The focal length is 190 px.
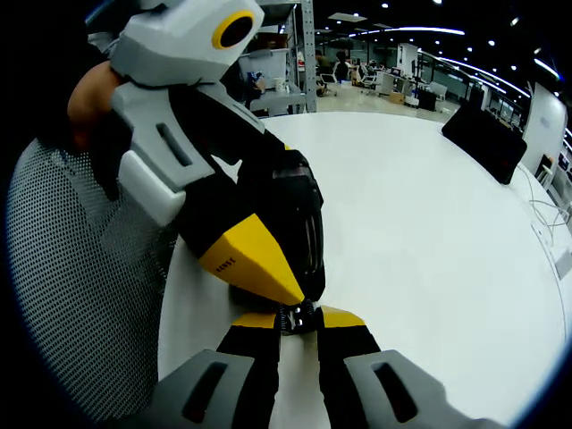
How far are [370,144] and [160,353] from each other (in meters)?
0.382

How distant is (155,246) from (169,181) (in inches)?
5.78

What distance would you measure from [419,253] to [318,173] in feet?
0.485

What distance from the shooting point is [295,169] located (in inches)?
3.85

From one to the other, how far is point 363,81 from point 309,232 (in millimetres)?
5041

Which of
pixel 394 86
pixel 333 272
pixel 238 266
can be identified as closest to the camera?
pixel 238 266

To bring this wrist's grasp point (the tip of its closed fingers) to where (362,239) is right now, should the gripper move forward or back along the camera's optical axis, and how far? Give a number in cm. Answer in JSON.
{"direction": "forward", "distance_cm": 3.4}

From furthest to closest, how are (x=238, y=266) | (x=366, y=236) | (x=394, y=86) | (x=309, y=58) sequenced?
1. (x=394, y=86)
2. (x=309, y=58)
3. (x=366, y=236)
4. (x=238, y=266)

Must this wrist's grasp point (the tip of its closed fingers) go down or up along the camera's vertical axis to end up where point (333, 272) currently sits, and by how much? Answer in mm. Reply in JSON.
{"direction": "up", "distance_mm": 21}

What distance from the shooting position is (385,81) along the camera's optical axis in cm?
302.3

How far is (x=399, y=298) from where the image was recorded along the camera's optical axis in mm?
120

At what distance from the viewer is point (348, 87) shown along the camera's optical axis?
374.7 centimetres

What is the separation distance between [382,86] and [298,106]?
12.659 ft

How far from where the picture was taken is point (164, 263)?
16.0 centimetres

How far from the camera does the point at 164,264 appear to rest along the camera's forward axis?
158mm

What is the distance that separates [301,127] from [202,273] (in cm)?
31.6

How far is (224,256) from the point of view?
0.235 feet

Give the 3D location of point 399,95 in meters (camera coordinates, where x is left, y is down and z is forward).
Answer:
(-2.262, -2.675, 2.938)

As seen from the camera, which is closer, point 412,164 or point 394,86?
point 412,164

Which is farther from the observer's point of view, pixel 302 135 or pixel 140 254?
pixel 302 135

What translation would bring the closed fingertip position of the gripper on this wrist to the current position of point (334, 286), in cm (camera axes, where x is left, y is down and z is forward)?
(-2.7, -1.2, 0.8)

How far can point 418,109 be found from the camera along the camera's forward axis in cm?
293.2

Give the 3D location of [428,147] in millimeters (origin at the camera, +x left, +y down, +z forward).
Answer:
(-270, -146, 288)

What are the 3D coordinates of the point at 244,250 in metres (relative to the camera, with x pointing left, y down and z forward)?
(0.019, 0.012, 0.071)

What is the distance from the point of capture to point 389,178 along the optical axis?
0.217 m

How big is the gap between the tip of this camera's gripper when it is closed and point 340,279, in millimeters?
37

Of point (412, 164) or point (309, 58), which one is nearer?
point (412, 164)
